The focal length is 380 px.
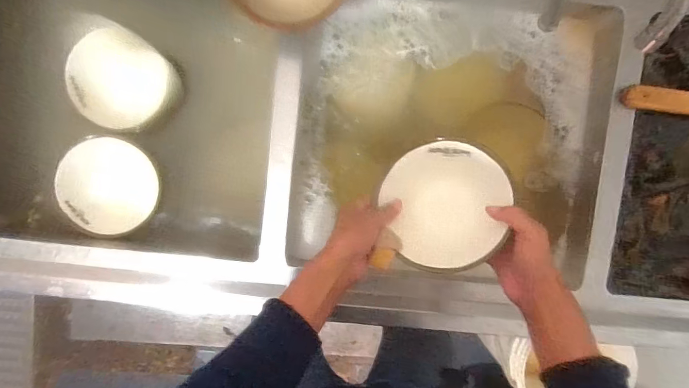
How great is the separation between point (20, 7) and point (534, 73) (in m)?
0.916

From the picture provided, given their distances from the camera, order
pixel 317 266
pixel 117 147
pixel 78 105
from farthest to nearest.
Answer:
pixel 117 147 → pixel 78 105 → pixel 317 266

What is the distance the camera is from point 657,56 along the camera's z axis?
24.14 inches

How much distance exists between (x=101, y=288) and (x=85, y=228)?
0.143 m

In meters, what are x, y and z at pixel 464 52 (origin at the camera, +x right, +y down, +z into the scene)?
(0.211, -0.250, 0.676)

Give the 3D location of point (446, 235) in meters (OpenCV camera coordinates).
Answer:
(0.144, 0.058, 0.543)

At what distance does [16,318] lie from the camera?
1410 millimetres

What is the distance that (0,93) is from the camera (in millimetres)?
676

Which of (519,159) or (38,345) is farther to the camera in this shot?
(38,345)

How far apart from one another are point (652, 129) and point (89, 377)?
1890mm

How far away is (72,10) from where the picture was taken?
29.05 inches

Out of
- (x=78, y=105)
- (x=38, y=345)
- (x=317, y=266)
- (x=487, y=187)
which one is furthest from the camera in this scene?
(x=38, y=345)

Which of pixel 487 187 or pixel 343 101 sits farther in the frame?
pixel 343 101

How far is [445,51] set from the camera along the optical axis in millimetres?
676

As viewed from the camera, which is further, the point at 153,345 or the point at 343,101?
the point at 153,345

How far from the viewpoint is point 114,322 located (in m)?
1.443

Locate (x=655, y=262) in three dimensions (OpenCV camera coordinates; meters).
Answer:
(0.519, 0.114, 0.649)

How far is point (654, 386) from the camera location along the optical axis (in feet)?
3.895

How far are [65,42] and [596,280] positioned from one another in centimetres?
108.0

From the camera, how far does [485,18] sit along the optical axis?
25.99 inches

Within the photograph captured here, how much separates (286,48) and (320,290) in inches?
13.98

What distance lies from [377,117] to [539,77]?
29.1 cm

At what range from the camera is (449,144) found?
0.536m
